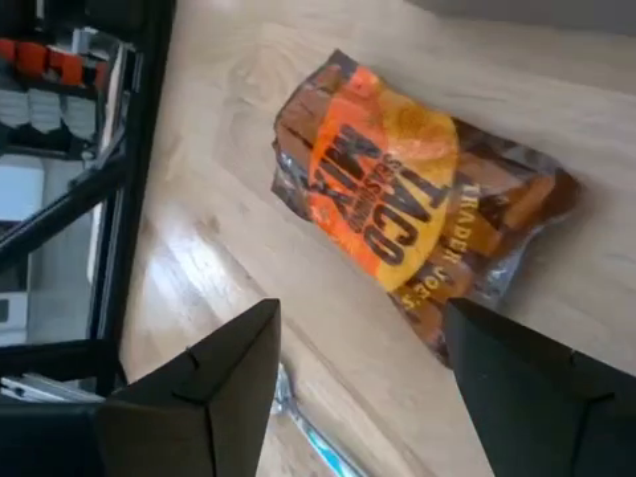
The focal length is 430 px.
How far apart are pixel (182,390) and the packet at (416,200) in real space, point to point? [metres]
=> roughly 0.105 m
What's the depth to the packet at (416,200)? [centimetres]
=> Somewhere near 14.5 cm.
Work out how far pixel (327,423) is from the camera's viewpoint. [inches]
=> The depth is 8.1 in.
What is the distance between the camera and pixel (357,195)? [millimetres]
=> It's roughly 161 mm from the lens.
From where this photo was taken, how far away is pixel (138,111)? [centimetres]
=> The camera is 38.9 cm from pixel (138,111).
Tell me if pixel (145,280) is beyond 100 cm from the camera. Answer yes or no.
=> no
